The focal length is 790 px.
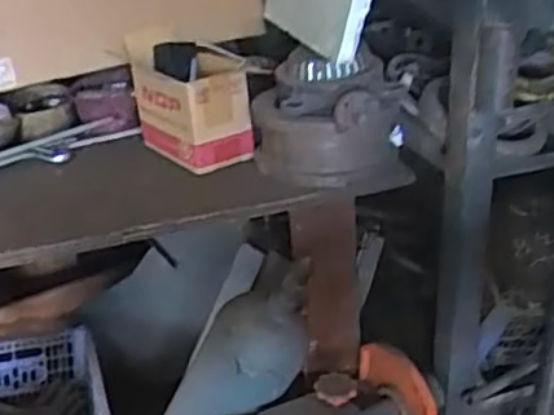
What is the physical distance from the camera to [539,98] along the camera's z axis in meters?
1.178

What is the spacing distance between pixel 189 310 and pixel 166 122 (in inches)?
23.23

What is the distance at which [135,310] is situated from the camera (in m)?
1.736

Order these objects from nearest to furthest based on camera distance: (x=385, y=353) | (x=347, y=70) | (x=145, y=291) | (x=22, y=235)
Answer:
(x=22, y=235) → (x=347, y=70) → (x=385, y=353) → (x=145, y=291)

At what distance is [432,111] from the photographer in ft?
3.818

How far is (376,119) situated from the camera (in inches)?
42.31

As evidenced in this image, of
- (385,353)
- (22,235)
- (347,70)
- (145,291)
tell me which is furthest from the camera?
(145,291)

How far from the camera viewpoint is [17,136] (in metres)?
1.374

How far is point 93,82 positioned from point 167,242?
36.4 cm

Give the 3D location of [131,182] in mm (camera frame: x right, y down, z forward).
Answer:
(-235, -40, 1274)

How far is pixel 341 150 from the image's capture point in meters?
1.111

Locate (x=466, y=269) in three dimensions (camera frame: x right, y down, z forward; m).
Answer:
(0.292, 0.096, 1.212)

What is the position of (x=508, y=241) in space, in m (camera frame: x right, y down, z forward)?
(0.409, 0.060, 1.395)

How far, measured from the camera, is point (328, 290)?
1.258 metres

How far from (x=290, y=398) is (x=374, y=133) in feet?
1.442

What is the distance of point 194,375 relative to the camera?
126.0cm

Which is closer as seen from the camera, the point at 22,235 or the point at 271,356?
the point at 22,235

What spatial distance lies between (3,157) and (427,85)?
694 millimetres

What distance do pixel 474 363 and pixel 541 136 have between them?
0.378m

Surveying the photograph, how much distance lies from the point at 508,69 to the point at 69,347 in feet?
3.517

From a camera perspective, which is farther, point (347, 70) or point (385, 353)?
point (385, 353)

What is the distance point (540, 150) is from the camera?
1156 mm

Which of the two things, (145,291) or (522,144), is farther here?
(145,291)
